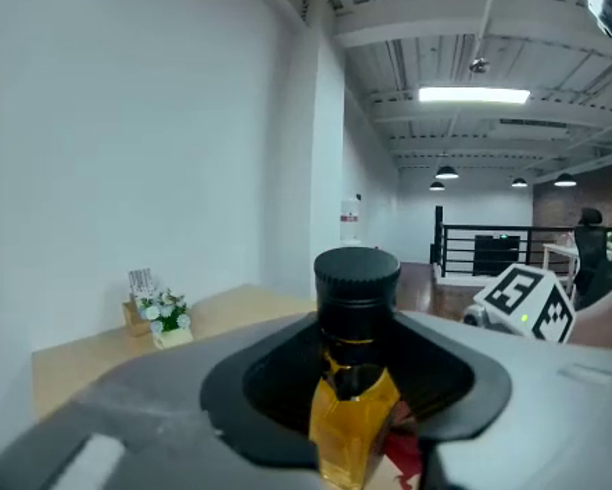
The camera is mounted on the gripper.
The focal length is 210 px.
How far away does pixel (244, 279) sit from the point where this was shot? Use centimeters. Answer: Roughly 116.3 cm.
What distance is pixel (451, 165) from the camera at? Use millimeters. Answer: Maybe 3508 mm.
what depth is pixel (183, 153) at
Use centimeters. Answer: 78.8 cm from the camera.
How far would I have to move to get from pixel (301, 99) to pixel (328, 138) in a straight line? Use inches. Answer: About 12.3 in apart.
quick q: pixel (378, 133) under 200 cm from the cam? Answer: No.
